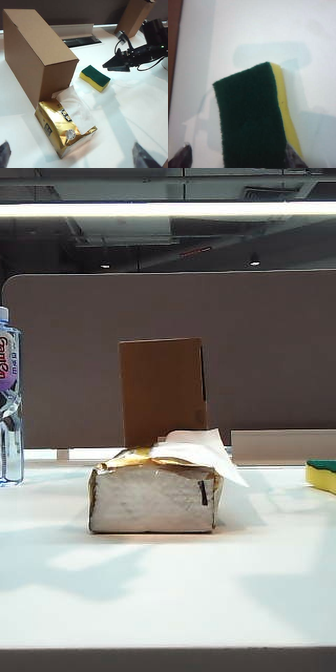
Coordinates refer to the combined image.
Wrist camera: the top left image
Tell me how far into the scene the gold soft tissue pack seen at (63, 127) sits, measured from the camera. 0.366 m
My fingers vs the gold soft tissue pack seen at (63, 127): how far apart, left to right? Left: 0.046 m
